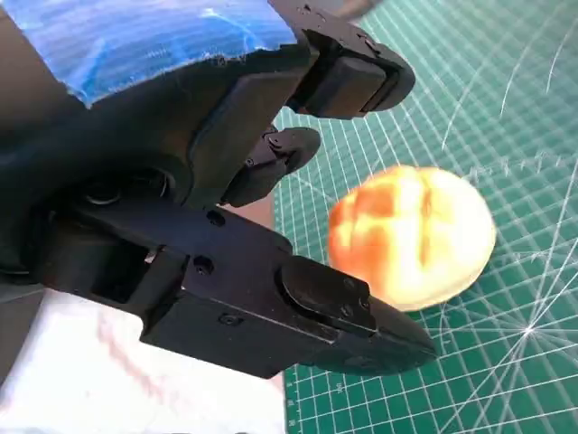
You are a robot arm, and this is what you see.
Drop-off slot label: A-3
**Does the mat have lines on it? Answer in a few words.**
Yes, it has white lines.

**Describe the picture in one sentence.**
A black robotic hand with blue tape on it reaches over a green gridded mat beside a round, bun-like object browned on top.

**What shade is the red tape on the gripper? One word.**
Blue

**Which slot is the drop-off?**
The drop-off slot is A-3.

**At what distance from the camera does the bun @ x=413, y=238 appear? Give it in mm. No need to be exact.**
150 mm

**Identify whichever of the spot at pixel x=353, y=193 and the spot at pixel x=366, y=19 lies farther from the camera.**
the spot at pixel x=366, y=19

